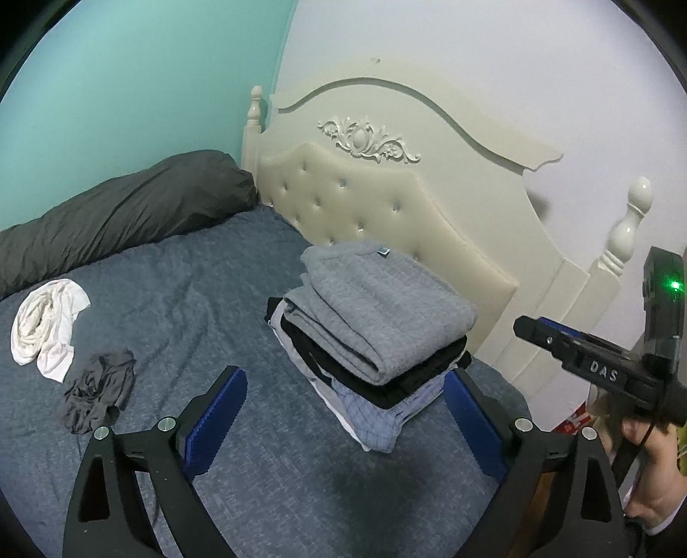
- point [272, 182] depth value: 1002 mm
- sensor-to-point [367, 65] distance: 525 mm
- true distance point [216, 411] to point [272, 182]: 1075 mm
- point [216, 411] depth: 83 mm
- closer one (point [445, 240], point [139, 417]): Point [139, 417]
